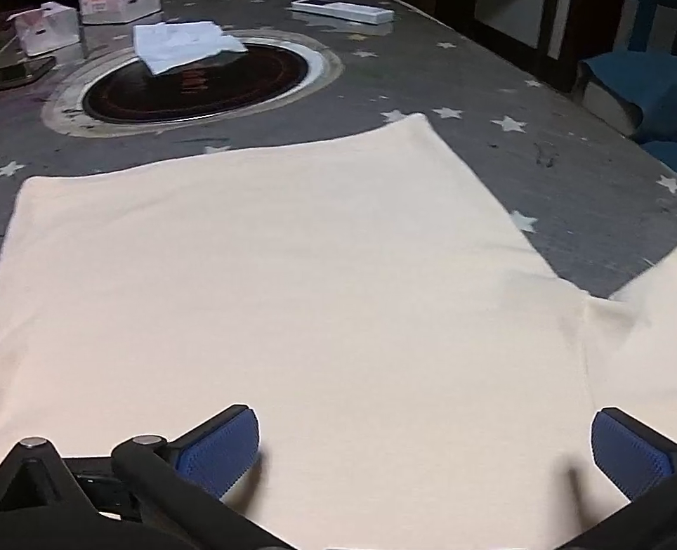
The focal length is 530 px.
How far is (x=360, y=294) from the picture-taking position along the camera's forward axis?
23.5 cm

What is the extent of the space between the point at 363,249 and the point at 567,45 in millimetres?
2524

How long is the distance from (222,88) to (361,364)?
357mm

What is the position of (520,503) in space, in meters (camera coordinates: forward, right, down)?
(0.154, 0.058, 0.076)

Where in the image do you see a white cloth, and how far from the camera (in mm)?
(185, 47), 569 mm

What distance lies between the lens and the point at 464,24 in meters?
3.013

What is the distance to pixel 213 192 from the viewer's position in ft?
0.981

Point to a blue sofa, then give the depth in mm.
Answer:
(676,100), 1016 mm

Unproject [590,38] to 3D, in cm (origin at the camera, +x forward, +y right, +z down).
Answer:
(220.1, 121.2, -120.1)

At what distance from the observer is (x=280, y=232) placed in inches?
10.61

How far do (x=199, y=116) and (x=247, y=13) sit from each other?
15.82 inches

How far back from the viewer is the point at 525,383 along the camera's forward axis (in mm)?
193

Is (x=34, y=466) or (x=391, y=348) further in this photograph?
(x=391, y=348)

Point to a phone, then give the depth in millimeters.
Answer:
[12,75], 545 millimeters

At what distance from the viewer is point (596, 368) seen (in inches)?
7.71

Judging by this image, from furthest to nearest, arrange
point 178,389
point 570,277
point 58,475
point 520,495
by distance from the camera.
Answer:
point 570,277 → point 178,389 → point 520,495 → point 58,475

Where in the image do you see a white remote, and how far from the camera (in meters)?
[343, 12], 0.664 meters

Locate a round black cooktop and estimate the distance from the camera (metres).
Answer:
(199, 86), 0.476 metres

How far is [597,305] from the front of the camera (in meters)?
0.207

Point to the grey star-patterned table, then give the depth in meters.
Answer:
(494, 86), 0.474 meters

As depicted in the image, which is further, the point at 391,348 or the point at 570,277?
the point at 570,277

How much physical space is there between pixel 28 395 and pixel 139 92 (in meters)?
0.373

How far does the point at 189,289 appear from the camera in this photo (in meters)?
0.238
